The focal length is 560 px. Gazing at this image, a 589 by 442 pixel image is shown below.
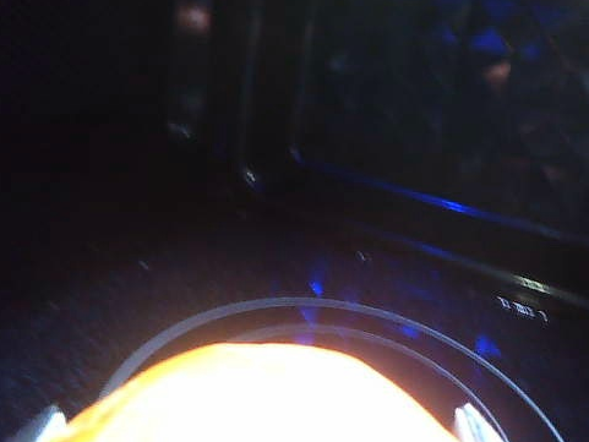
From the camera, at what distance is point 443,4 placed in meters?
0.326

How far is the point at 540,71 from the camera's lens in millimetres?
311

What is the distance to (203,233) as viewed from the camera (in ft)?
1.053

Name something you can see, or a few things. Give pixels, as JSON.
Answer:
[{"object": "glass turntable", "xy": [532, 403]}]

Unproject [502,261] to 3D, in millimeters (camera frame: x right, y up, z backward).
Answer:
(123, -24, -328)

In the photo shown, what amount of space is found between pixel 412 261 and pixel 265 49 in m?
0.171

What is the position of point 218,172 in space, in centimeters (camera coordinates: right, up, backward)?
(-5.3, 3.4, -38.8)

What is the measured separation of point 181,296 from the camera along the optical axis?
25.6 cm

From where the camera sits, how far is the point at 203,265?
0.287m

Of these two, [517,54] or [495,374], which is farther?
[517,54]

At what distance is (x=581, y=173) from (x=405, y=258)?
0.111 m

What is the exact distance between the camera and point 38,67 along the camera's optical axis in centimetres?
25.9

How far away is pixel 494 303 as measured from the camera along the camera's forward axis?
296mm

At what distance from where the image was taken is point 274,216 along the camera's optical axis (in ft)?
1.193

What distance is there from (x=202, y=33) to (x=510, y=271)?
234 mm

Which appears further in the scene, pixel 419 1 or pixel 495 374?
pixel 419 1

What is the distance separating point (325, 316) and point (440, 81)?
0.174 m

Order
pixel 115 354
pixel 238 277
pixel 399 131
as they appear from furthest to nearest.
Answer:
pixel 399 131 → pixel 238 277 → pixel 115 354
